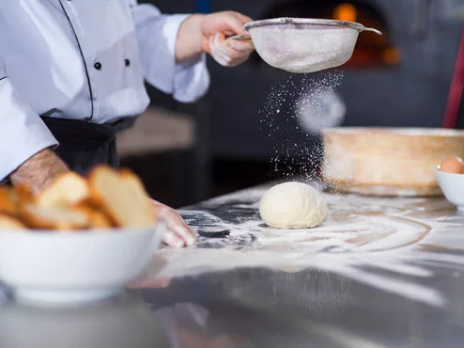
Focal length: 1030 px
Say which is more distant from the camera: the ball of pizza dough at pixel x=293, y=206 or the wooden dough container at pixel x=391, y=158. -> Looks like the wooden dough container.
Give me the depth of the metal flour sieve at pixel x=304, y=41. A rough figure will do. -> The depth is 167 centimetres.
